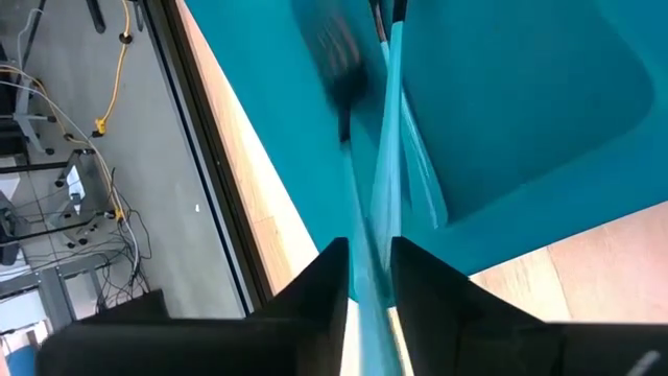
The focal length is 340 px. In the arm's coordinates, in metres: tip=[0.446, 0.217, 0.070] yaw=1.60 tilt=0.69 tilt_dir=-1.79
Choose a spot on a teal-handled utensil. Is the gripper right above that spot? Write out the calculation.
Teal-handled utensil: pixel (385, 157)
Going straight down, the gripper lands at: (375, 246)
Offset right in the picture: about -0.004 m
Offset up in the picture: about 0.028 m
Picture right, in the arm's axes = (cos(yaw), sin(yaw)) = (cos(1.60), sin(1.60)) = (-0.029, 1.000)
Picture up, in the arm's axes = (-sin(yaw), cos(yaw)) = (-1.000, -0.029)
Move = offset right * picture right + offset up * picture up = -0.004 * (-0.029, 1.000) + 0.028 * (-1.000, -0.029) = (-0.028, -0.005) m
Goal = tip + move = (0.446, 0.217) + (-0.028, -0.005) = (0.418, 0.212) m
Distance to move = sqrt((-0.028)^2 + (-0.005)^2) = 0.028 m
Lined up (within 0.02 m)? 0.028 >= 0.02, so no
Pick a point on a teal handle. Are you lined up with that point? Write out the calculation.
Teal handle: pixel (386, 198)
Going straight down, the gripper lands at: (375, 246)
Offset right in the picture: about -0.001 m
Offset up in the picture: about 0.015 m
Picture right, in the arm's axes = (cos(yaw), sin(yaw)) = (cos(1.60), sin(1.60)) = (-0.029, 1.000)
Picture up, in the arm's axes = (-sin(yaw), cos(yaw)) = (-1.000, -0.029)
Move = offset right * picture right + offset up * picture up = -0.001 * (-0.029, 1.000) + 0.015 * (-1.000, -0.029) = (-0.015, -0.001) m
Goal = tip + move = (0.446, 0.217) + (-0.015, -0.001) = (0.431, 0.216) m
Distance to move = sqrt((-0.015)^2 + (-0.001)^2) = 0.015 m
Lined up (within 0.02 m)? 0.015 < 0.02, so yes
